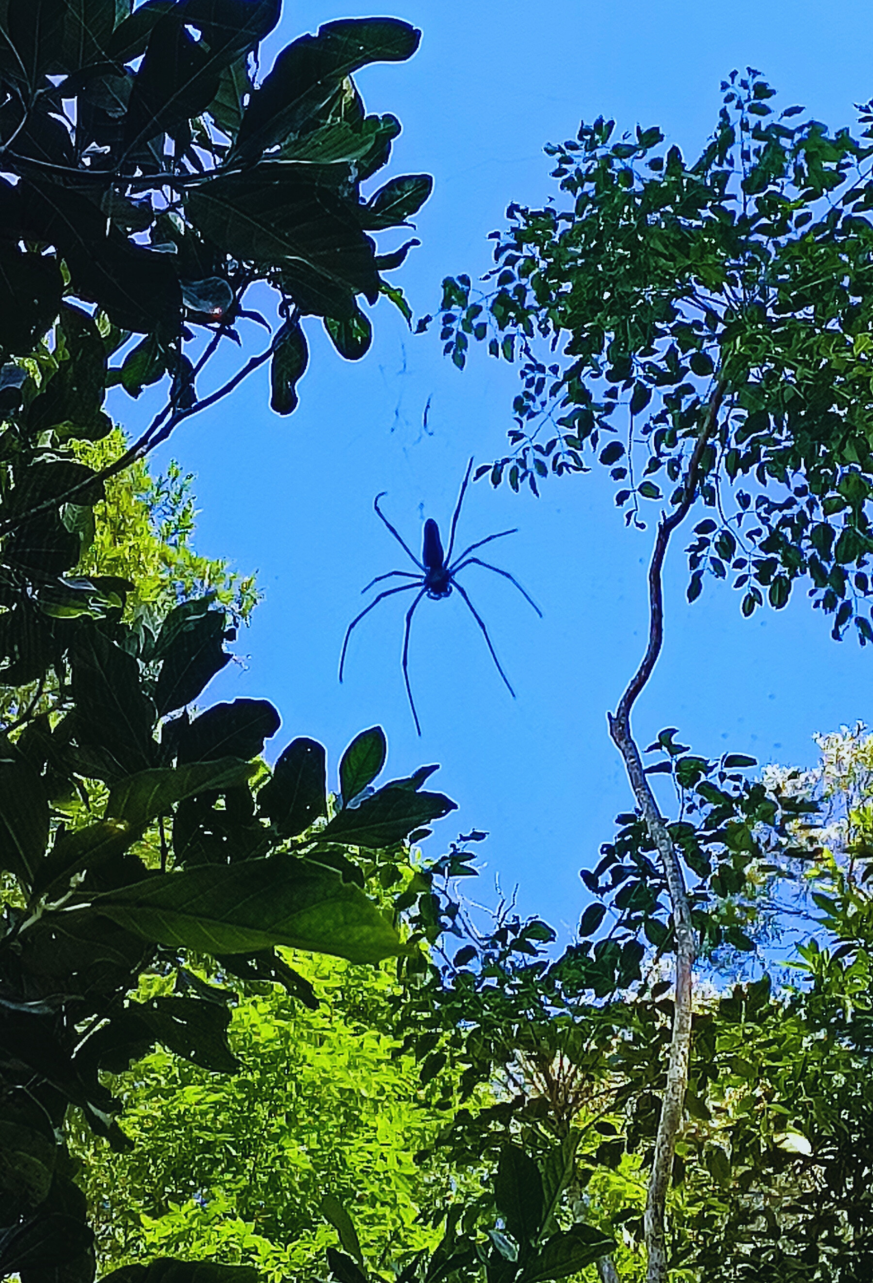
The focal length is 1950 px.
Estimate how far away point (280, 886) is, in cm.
132.8
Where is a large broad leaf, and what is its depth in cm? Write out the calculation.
Position in the image: (254, 910)
Endpoints: (95, 899), (388, 922)
Span in the image = sqrt((388 - 95)^2 + (922 - 899)^2) = 294 px
Real span: about 20.0 cm
Distance = focal length * real span / span in the image = 1950 * 20.0 / 294 = 132.7 cm
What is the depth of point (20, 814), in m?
1.395
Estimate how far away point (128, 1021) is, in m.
1.519
